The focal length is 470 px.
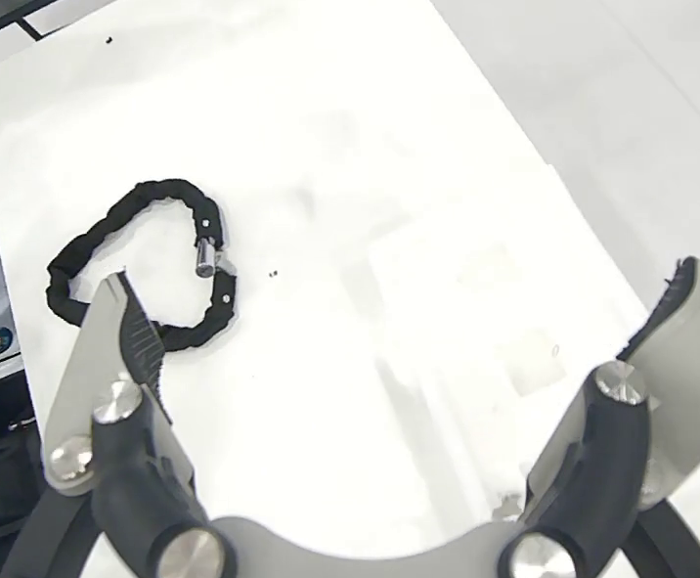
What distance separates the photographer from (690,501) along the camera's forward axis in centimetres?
38.6

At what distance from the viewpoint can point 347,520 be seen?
17.21 inches

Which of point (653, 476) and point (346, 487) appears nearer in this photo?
point (653, 476)

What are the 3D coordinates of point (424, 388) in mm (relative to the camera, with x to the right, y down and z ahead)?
(69, 95, 448)

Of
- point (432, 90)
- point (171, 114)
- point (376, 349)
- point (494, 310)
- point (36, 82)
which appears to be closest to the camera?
point (494, 310)

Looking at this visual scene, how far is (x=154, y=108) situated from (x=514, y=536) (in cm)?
62.5

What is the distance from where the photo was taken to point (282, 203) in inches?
20.21

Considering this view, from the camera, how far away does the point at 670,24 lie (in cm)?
111.0

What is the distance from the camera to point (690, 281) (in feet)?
0.275

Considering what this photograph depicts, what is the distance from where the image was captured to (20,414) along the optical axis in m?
0.873

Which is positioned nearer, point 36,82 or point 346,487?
point 346,487

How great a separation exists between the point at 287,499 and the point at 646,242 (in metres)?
0.971

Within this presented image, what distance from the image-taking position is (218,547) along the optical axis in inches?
2.45

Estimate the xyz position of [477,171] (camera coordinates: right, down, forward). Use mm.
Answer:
(133, -124, 483)

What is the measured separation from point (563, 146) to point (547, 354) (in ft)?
2.881

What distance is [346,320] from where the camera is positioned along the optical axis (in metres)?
0.475

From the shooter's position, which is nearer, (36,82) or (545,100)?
(36,82)

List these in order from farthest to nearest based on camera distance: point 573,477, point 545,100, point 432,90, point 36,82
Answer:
point 545,100 → point 36,82 → point 432,90 → point 573,477

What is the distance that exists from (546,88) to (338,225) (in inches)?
37.00

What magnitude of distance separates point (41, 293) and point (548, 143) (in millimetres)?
1072

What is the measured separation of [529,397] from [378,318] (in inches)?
6.24

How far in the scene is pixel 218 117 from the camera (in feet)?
1.806

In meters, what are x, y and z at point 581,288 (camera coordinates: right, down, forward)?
(0.207, 0.001, 0.408)
